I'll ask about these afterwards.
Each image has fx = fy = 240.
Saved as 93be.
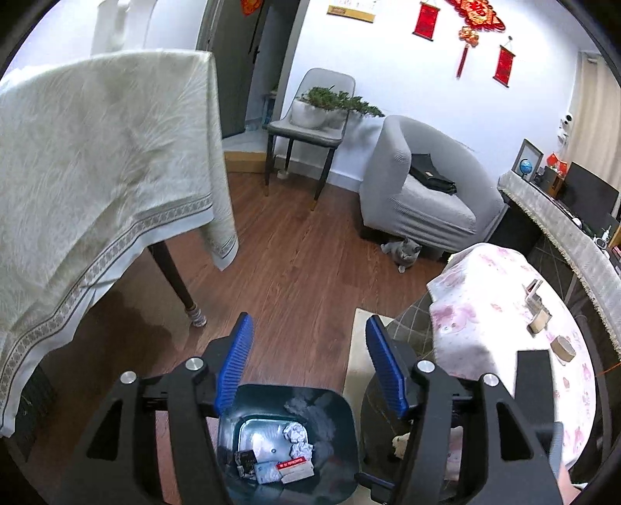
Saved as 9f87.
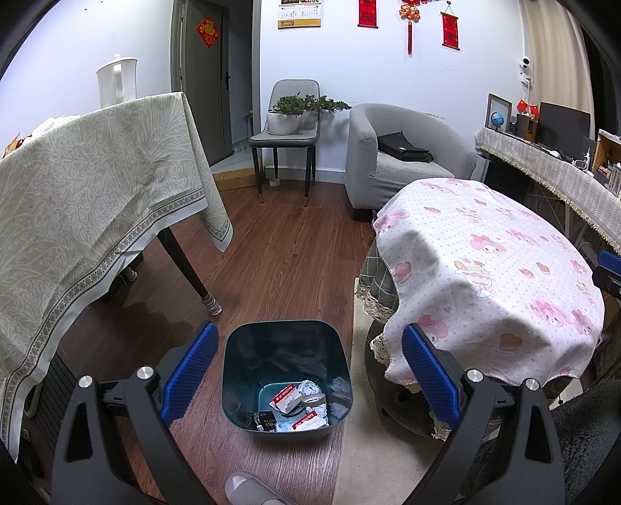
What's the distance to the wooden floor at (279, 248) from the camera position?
The wooden floor at (279, 248) appears at a camera distance of 114.7 centimetres.
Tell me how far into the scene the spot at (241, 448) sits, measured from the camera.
The camera sees the spot at (241, 448) at a depth of 45.7 centimetres.
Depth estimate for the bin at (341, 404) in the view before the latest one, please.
Relative to the camera, the bin at (341, 404) in the view before the latest one sits at a depth of 36.5 centimetres.
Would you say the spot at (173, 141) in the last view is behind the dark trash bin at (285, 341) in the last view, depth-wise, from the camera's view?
no
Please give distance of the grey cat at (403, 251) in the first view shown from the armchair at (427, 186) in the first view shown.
The segment joining the grey cat at (403, 251) in the first view shown and the armchair at (427, 186) in the first view shown has a length of 38.3 centimetres.
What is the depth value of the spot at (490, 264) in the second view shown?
In camera coordinates, the spot at (490, 264) in the second view shown has a depth of 23.7 centimetres.
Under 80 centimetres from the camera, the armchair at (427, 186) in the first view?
no
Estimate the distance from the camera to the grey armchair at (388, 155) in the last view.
The distance from the camera to the grey armchair at (388, 155) in the last view is 128.4 centimetres.
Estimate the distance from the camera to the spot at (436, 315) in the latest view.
The photo places the spot at (436, 315) in the latest view at a depth of 24.7 centimetres.
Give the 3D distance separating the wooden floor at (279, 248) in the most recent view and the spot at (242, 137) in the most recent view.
The wooden floor at (279, 248) in the most recent view and the spot at (242, 137) in the most recent view are 248.2 centimetres apart.
